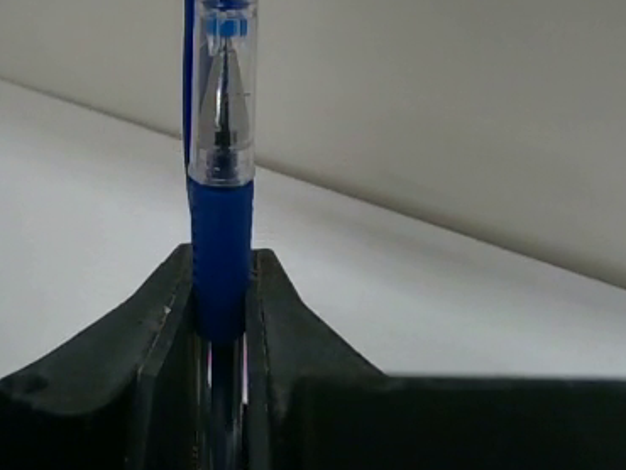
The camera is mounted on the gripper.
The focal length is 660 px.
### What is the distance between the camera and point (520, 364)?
0.317 meters

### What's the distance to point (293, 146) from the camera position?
0.326 meters

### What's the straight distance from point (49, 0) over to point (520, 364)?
0.274 meters

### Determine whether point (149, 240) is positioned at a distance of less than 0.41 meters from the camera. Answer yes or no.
yes

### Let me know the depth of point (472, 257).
0.339 meters

